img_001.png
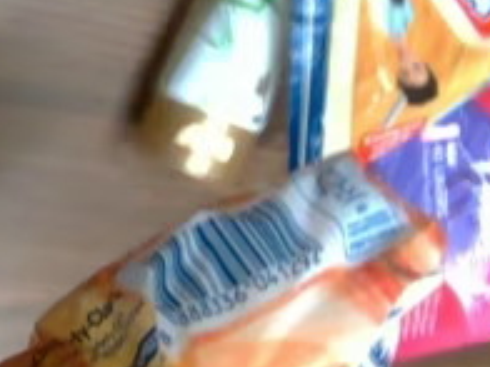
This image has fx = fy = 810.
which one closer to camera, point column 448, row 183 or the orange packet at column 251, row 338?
The orange packet at column 251, row 338
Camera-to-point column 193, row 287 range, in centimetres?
Around 10.2 cm
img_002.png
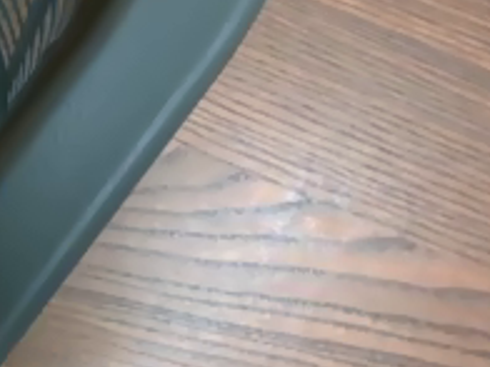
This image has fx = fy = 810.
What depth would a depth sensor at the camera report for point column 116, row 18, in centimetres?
Around 8.3 cm
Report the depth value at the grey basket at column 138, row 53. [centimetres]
Around 8.3 cm
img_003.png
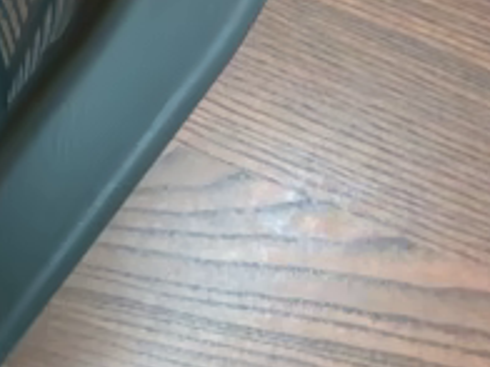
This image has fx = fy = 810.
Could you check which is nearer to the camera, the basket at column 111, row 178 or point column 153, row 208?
The basket at column 111, row 178
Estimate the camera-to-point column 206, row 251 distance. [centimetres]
Around 38.1 cm
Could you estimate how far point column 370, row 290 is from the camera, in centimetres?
Around 39.9 cm
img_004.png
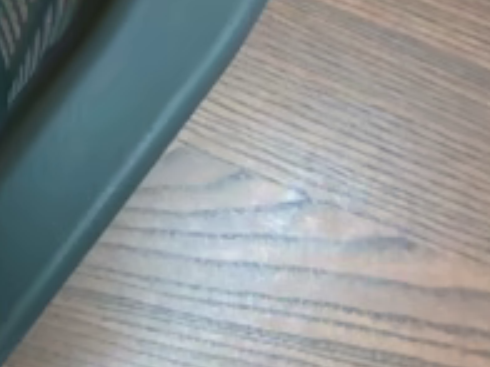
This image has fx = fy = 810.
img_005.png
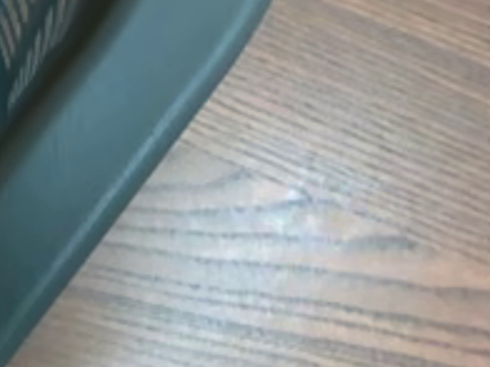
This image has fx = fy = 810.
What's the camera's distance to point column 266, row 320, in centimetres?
Around 38.6 cm
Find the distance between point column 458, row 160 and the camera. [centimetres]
Around 41.4 cm
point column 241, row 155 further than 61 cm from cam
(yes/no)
No
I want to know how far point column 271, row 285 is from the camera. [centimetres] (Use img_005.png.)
Around 38.8 cm
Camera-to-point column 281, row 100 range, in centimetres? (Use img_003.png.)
Around 39.4 cm
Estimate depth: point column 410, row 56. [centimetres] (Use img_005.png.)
Around 41.2 cm
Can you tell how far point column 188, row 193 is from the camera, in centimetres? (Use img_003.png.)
Around 38.0 cm
